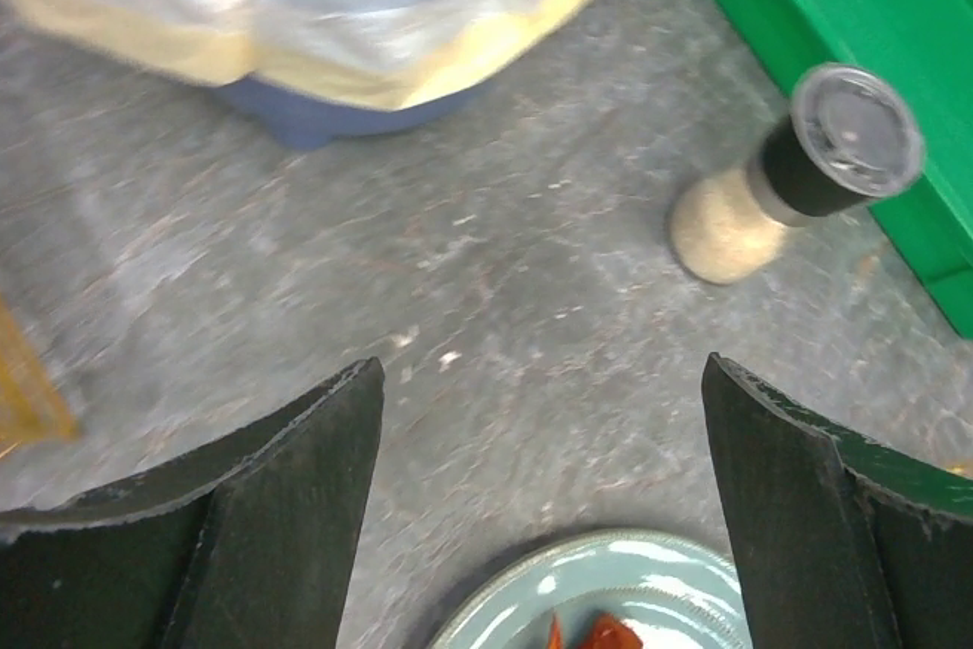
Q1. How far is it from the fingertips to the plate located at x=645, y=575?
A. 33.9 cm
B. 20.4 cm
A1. B.

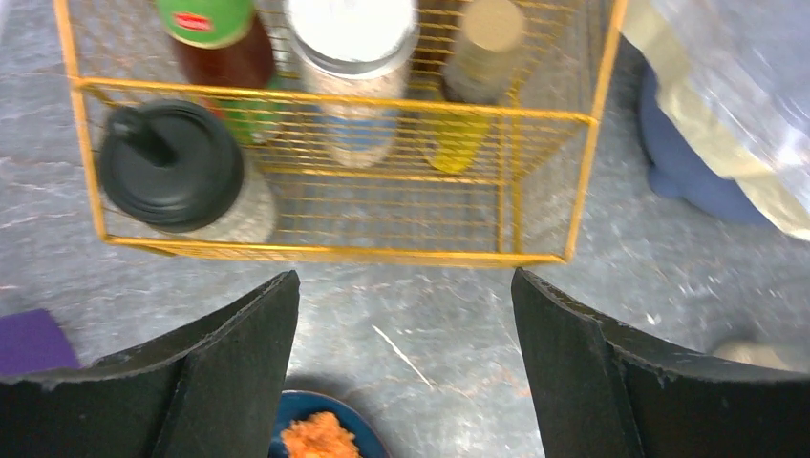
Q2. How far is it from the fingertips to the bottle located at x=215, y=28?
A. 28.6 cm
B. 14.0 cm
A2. B.

